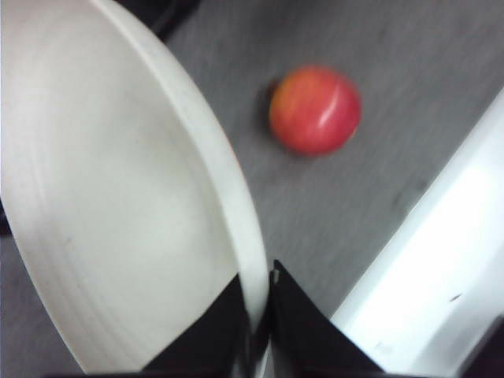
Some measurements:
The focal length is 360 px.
How wide is the fruit, so I know how far to open the claw?
A) 8 cm B) 2 cm C) 3 cm D) 5 cm
Answer: A
